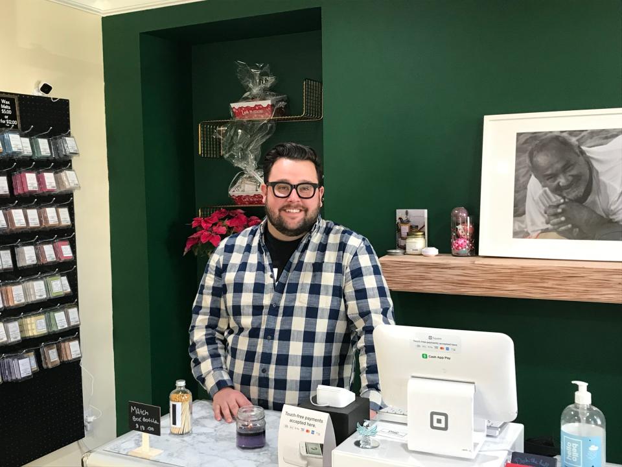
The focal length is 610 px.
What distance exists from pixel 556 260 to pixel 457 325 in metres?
0.60

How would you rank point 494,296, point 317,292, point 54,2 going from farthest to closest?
point 54,2
point 494,296
point 317,292

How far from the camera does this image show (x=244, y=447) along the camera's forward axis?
5.73 ft

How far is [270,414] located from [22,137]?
206 cm

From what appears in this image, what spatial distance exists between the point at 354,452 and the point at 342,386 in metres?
0.78

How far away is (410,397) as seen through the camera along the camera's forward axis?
5.06ft

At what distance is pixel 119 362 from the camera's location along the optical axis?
3.87 meters

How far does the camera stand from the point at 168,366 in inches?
154

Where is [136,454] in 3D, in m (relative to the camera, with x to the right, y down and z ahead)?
(-0.49, 0.62, 1.73)

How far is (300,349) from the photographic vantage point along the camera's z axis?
7.16ft

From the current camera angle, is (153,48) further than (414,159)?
Yes

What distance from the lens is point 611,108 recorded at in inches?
104

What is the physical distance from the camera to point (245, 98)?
372 cm

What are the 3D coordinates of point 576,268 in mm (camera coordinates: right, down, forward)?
(1097, 143, 2525)

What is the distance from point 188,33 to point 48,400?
7.51 ft

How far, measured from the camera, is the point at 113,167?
3779 millimetres

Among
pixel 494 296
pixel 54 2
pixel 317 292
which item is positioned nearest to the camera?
pixel 317 292

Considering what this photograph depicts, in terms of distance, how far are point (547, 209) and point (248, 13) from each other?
6.24 feet

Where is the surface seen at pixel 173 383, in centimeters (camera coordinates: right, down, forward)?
(-89, 97, 395)

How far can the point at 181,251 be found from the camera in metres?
4.02

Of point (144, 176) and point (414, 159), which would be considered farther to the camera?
point (144, 176)

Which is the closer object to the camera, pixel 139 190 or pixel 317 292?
pixel 317 292

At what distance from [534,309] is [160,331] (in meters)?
2.24
